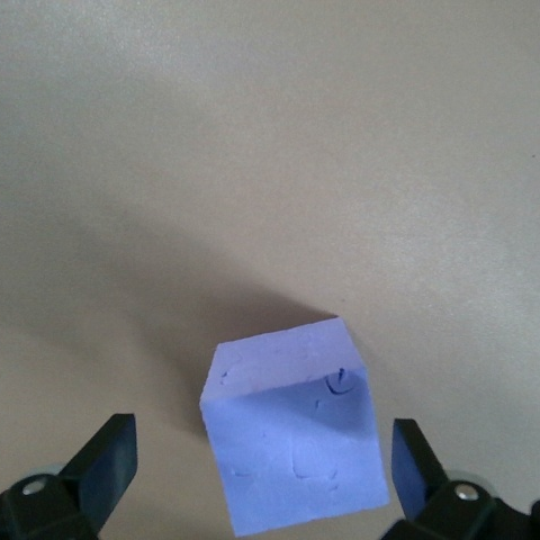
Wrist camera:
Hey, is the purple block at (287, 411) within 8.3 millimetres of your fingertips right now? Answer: No
